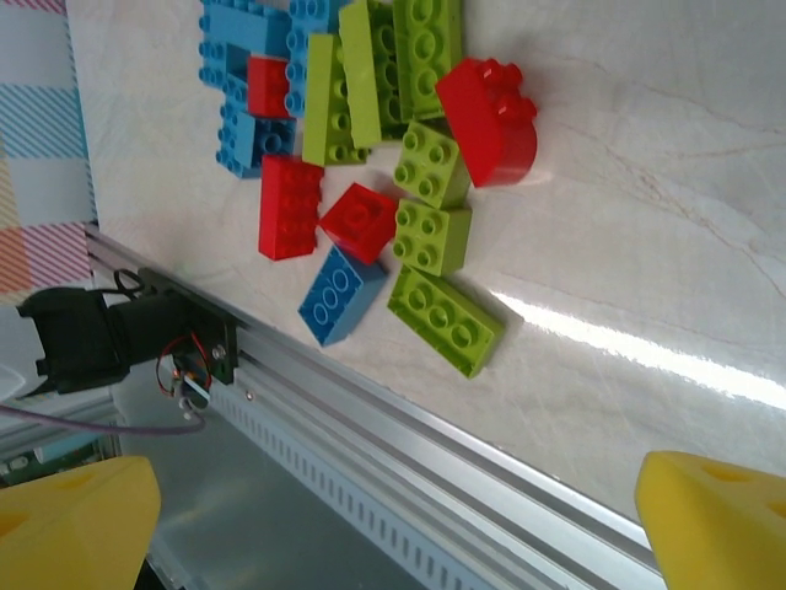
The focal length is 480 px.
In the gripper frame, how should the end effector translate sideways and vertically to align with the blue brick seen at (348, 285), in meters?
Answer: left by 0.025 meters, down by 0.045 meters
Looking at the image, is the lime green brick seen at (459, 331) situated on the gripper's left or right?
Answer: right
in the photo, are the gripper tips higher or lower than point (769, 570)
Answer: higher
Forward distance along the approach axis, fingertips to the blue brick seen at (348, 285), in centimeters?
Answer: about 18.5 centimeters
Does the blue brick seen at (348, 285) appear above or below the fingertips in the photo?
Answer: above
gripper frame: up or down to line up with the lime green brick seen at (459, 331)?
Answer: down
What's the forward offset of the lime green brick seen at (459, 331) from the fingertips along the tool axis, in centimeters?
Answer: about 14.6 centimeters
